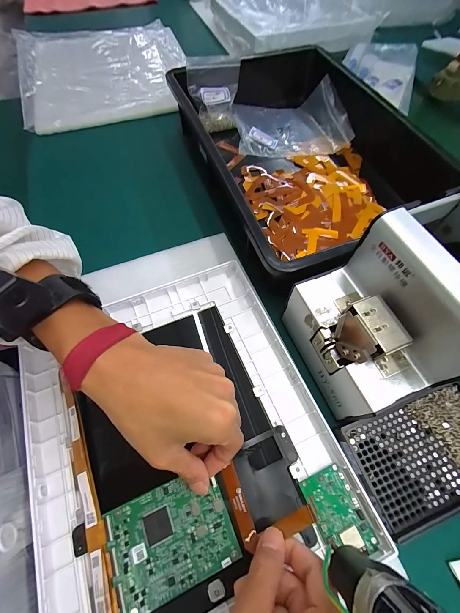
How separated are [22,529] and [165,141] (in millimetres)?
618

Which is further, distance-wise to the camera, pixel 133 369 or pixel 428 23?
pixel 428 23

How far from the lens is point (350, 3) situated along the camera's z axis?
65.5 centimetres

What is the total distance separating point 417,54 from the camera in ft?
2.00

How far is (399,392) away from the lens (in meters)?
0.20

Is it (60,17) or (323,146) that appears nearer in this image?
(323,146)

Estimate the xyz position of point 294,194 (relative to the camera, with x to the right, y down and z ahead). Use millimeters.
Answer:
(96, -167, 391)

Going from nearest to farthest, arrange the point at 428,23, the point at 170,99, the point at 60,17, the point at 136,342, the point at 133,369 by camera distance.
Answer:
1. the point at 133,369
2. the point at 136,342
3. the point at 170,99
4. the point at 60,17
5. the point at 428,23

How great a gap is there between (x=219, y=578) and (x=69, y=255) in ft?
0.97

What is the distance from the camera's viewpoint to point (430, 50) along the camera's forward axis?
60.7cm

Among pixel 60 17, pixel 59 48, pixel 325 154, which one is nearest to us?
pixel 325 154

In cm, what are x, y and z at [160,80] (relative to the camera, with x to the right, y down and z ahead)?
(-14.4, -46.3, 54.1)

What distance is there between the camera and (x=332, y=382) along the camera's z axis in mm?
243

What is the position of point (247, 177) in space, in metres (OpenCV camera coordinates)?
(0.028, -0.209, 0.425)

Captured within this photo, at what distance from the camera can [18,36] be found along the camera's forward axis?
22.61 inches

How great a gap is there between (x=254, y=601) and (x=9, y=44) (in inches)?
51.02

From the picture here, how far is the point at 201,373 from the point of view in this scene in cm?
20.1

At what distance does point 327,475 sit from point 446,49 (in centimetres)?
93.1

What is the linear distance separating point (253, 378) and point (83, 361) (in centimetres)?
16.1

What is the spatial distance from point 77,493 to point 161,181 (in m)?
0.62

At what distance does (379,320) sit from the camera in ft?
0.67

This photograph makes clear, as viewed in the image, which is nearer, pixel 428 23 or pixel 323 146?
pixel 323 146

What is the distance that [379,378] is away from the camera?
0.682 feet
